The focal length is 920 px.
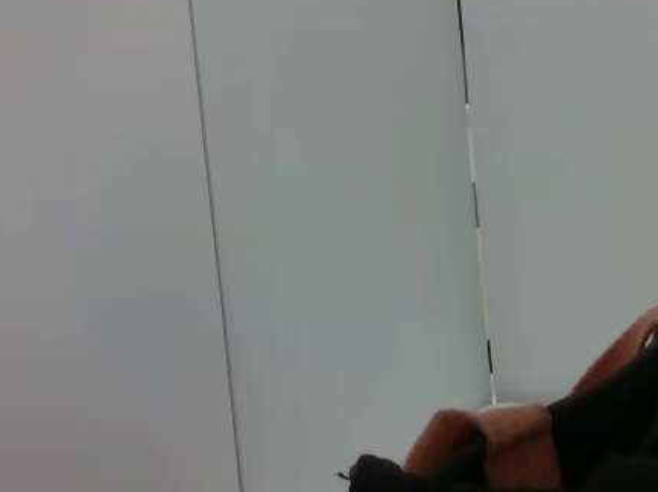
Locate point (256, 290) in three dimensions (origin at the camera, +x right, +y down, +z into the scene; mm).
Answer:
(-49, 30, 616)

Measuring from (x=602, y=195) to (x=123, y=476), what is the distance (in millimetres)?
495

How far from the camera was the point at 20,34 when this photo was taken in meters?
0.47

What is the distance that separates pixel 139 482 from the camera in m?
0.53

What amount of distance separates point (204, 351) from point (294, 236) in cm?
11.6

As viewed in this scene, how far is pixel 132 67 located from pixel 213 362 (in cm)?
19.1

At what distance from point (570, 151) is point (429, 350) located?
0.22 m

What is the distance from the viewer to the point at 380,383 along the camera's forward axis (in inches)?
29.00

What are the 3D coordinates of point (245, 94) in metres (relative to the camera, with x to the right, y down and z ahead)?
(-0.055, -0.100, 0.606)

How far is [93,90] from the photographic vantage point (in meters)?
0.50

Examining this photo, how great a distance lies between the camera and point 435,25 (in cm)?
81.0

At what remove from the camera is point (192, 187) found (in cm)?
56.6

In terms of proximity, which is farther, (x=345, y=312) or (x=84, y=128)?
(x=345, y=312)

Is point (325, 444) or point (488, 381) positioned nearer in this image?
point (325, 444)

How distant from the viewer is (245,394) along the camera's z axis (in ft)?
2.00

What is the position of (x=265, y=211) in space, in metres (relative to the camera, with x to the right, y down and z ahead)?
(-0.043, -0.023, 0.623)

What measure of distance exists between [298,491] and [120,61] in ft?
1.06

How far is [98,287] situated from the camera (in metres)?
0.51

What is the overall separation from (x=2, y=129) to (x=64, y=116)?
0.131 ft

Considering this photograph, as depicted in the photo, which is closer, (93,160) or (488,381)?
(93,160)

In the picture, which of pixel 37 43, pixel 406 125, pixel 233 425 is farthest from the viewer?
pixel 406 125

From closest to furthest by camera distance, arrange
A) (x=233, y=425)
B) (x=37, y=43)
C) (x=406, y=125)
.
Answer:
(x=37, y=43) → (x=233, y=425) → (x=406, y=125)

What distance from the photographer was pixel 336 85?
0.69 m
